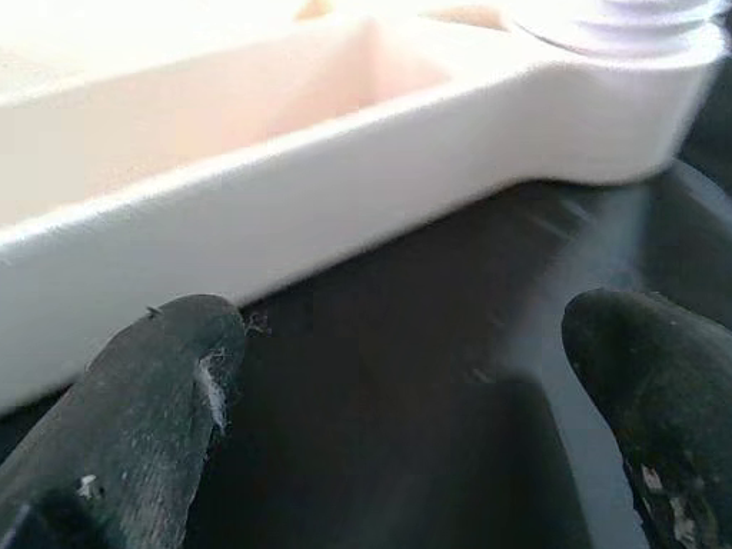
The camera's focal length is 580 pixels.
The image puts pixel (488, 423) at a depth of 106 mm.
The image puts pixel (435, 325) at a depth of 125 mm.
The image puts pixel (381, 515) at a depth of 93 mm.
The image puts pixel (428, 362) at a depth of 117 mm.
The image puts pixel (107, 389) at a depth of 63 mm.
